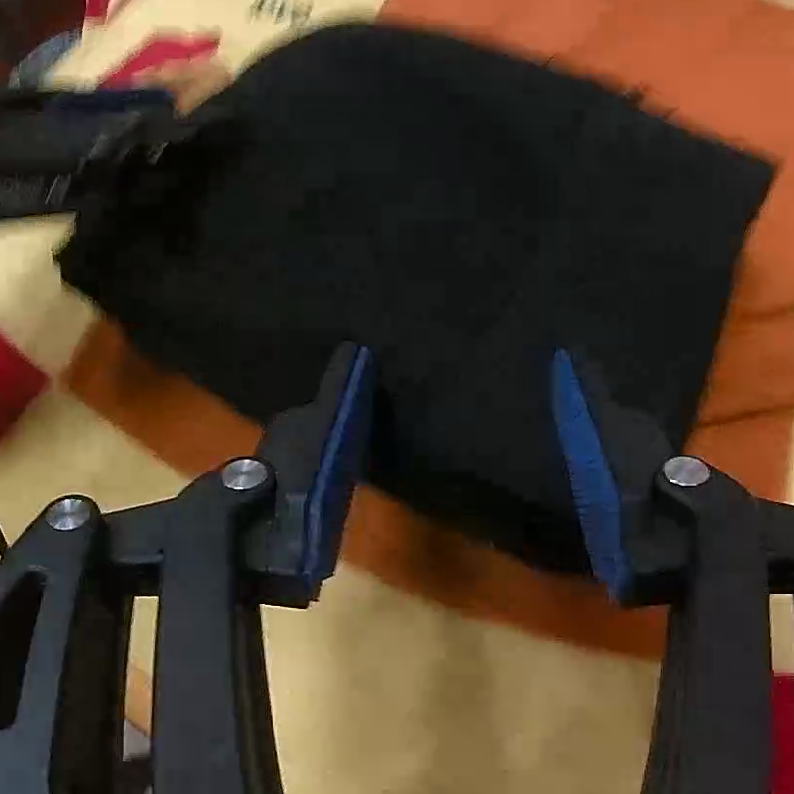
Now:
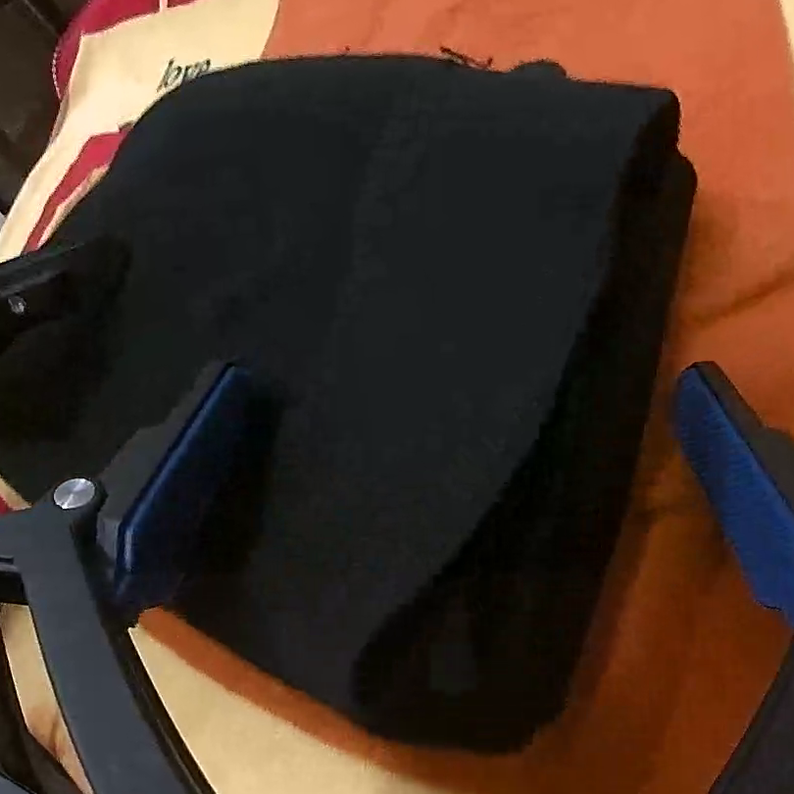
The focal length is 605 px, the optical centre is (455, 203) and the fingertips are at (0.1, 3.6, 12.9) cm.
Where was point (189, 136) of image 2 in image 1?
[342, 80]
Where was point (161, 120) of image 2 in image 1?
[312, 55]
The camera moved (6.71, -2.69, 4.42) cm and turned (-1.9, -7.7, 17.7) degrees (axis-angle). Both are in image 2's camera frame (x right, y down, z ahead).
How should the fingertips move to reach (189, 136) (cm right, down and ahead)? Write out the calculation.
Match in image 1: (342, 80)
Lens distortion: too large to triangulate
Depth: about 17.7 cm
Right of the camera: about -8.4 cm
Down from the camera: about -2.1 cm
Offset = (right, down, depth) - fingertips = (-8.4, -2.1, 17.7) - (0.1, 3.6, 12.9) = (-8.5, -5.7, 4.8) cm
Between the fingers? no
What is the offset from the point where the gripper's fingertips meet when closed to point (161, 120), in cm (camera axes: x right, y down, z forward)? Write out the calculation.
Match in image 1: (312, 55)
Lens distortion: too large to triangulate
Depth: about 19.0 cm
Right of the camera: about -10.2 cm
Down from the camera: about -2.9 cm
Offset = (right, down, depth) - fingertips = (-10.2, -2.9, 19.0) - (0.1, 3.6, 12.9) = (-10.3, -6.5, 6.1) cm
Between the fingers? no
